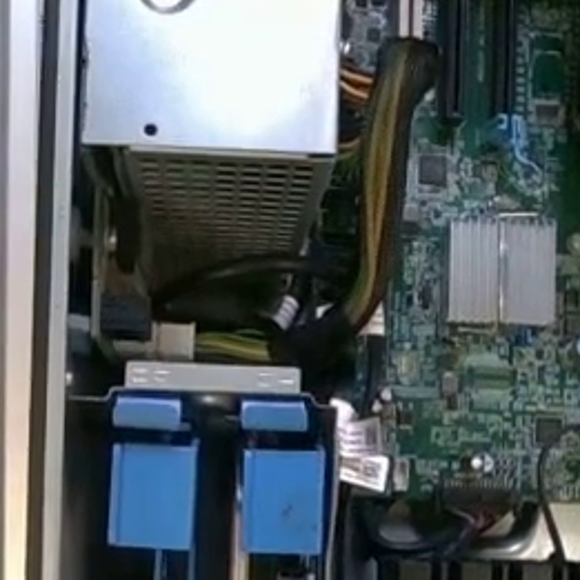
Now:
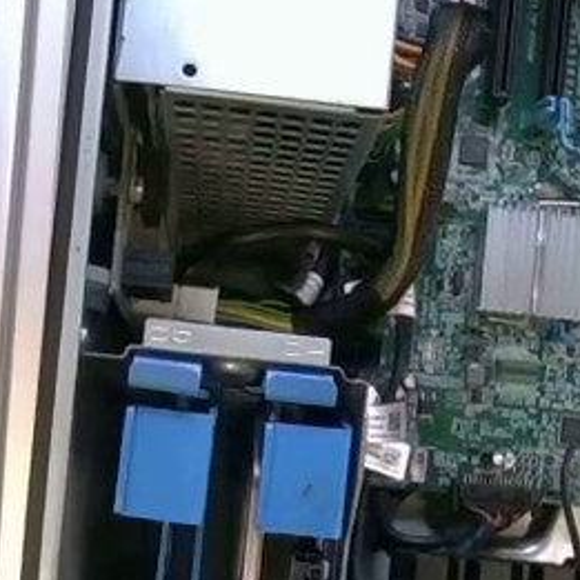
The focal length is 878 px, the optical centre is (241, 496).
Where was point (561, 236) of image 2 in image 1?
[522, 246]
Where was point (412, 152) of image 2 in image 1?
[369, 182]
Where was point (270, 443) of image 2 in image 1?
[249, 469]
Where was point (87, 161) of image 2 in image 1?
[61, 226]
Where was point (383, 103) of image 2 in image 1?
[332, 147]
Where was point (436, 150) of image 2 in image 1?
[392, 179]
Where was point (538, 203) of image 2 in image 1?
[498, 215]
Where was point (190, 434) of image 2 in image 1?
[174, 466]
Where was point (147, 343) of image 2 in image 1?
[129, 384]
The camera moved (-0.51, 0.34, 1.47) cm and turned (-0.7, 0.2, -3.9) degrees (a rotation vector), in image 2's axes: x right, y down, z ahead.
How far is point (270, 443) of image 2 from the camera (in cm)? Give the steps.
Match in image 1: (249, 469)
Lens distortion: small
Without the rotation = (249, 469) rotated by (0.7, -0.2, 3.9) degrees = (248, 459)
Shift in x = 248 - 270 = -22 px
Pixels from centre = 248 - 241 = 7 px
Depth = (focal length × move right - pixels from centre × move ahead) / shift = (878 × (-0.51) - 7 × 1.47) / (-22) = (-447.78 - 10.29) / (-22) = -458.07 / (-22) = 20.8 cm
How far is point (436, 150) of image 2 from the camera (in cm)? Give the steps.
Match in image 1: (392, 179)
Lens distortion: small
Without the rotation = (392, 179) rotated by (0.7, -0.2, 3.9) degrees = (411, 178)
Shift in y = 178 - 150 = 28 px
Pixels from centre = 178 - 496 = -318 px
Depth = (focal length × move down - pixels from centre × move ahead) / shift = (878 × 0.34 - (-318) × 1.47) / 28 = (298.52 - (-467.46)) / 28 = 765.98 / 28 = 27.4 cm
